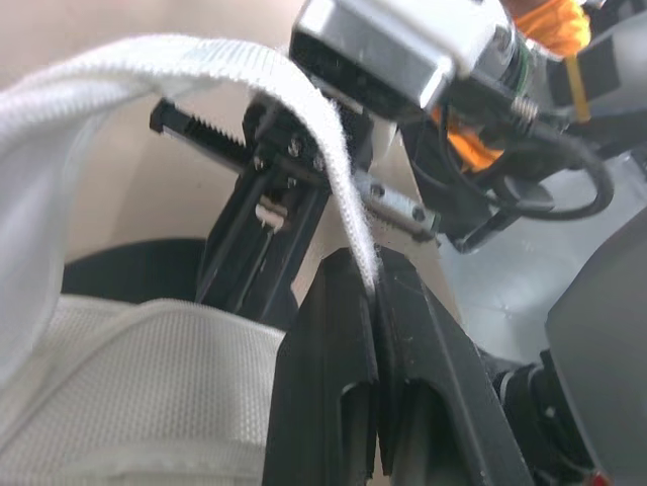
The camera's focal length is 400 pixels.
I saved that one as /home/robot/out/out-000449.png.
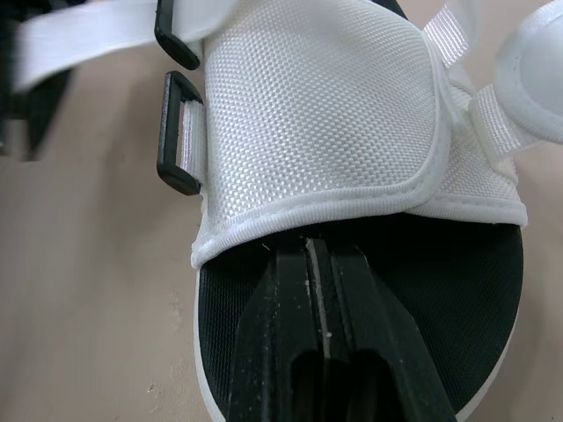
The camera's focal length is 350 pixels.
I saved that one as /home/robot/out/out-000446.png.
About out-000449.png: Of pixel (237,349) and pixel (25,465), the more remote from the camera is pixel (237,349).
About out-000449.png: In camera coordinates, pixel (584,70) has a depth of 28 cm.
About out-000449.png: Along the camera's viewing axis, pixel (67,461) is 8 cm out.
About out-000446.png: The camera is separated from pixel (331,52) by 10 cm.
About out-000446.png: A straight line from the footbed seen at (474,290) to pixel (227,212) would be 8 cm long.
